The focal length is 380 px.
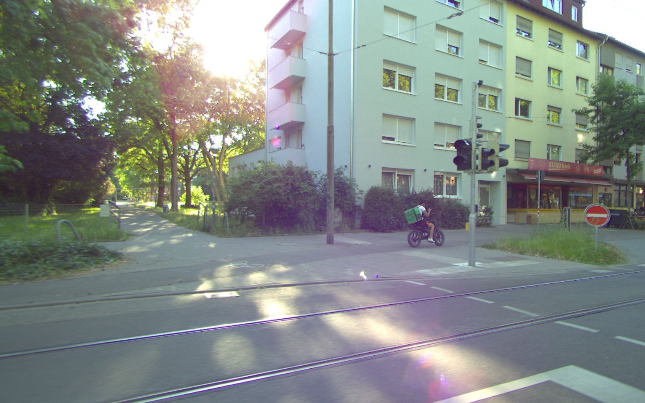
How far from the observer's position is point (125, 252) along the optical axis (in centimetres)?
1007

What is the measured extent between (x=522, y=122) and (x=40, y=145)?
31610 mm

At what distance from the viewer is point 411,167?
21.5 m

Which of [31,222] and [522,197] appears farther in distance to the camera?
[522,197]

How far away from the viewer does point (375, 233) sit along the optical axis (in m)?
16.7

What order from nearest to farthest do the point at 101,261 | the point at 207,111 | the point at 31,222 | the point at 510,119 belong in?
the point at 101,261, the point at 31,222, the point at 510,119, the point at 207,111

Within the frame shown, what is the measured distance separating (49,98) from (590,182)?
126 ft

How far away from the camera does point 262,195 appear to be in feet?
52.8

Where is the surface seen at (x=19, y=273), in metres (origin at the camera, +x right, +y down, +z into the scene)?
(-5.84, 1.33, 7.28)

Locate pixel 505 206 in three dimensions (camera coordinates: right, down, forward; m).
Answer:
(13.77, 0.35, 28.22)

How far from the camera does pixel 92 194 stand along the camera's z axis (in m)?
40.6

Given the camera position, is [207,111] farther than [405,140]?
Yes

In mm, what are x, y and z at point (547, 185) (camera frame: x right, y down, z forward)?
(17079, -1143, 28358)

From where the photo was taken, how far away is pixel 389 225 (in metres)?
18.7

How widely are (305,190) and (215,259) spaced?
8495 mm

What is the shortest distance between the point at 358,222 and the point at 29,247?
13.4 meters

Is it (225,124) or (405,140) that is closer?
(405,140)

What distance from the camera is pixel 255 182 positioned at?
16.1 m

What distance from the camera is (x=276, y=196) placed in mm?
16069

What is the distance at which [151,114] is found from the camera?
29465 mm

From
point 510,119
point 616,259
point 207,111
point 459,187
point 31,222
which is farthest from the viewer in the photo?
point 207,111

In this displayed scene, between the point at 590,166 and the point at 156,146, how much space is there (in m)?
41.5

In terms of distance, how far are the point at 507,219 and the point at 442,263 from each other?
19.9 metres
